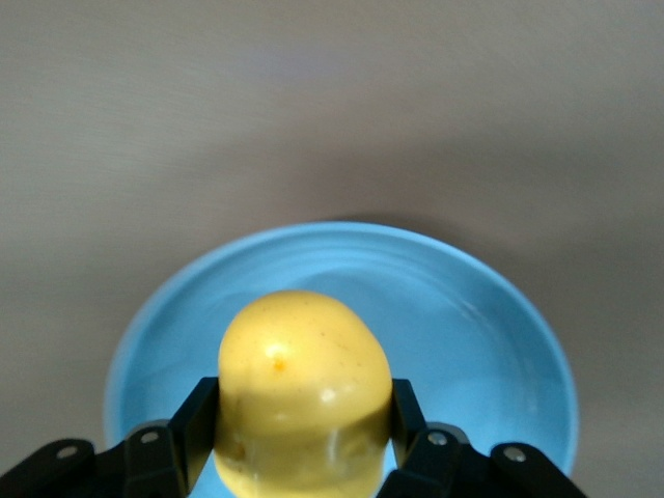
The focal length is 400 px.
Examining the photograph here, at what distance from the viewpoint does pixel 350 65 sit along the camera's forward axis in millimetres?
152

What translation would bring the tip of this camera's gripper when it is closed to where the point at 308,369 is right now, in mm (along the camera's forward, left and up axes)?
(-37, -3, 22)

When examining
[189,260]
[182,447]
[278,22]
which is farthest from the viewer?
[189,260]

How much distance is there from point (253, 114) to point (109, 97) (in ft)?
0.188

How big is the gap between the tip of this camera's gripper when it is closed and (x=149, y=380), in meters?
0.070

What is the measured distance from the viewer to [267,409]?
12.6 cm

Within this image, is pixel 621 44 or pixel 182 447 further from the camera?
pixel 621 44

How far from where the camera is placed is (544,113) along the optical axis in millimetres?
156

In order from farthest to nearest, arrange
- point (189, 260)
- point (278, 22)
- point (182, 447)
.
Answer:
1. point (189, 260)
2. point (278, 22)
3. point (182, 447)

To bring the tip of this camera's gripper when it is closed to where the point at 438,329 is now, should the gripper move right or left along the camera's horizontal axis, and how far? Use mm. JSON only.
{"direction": "right", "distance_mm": 55}

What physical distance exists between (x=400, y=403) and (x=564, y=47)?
0.471 ft

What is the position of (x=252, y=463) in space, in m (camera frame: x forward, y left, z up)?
(0.126, 0.026, -0.067)

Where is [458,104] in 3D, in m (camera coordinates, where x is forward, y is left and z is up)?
(0.155, -0.048, 0.057)

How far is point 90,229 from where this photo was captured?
171 mm

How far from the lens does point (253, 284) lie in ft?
0.549

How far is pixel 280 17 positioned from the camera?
5.83 inches

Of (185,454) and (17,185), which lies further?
(17,185)

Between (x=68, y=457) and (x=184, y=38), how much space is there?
5.60 inches

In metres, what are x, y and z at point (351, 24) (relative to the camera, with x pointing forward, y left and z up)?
(0.148, -0.006, 0.084)

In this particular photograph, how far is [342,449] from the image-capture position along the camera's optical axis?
125 millimetres

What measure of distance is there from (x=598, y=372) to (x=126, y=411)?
21.4 centimetres

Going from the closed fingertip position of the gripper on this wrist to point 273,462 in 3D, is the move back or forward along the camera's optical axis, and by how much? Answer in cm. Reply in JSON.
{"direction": "back", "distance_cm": 4.0}

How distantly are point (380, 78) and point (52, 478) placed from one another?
0.520ft

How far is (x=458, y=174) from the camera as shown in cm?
16.2

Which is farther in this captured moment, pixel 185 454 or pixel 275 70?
pixel 275 70

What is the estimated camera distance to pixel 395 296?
16.7 centimetres

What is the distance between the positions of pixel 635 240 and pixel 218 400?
182 millimetres
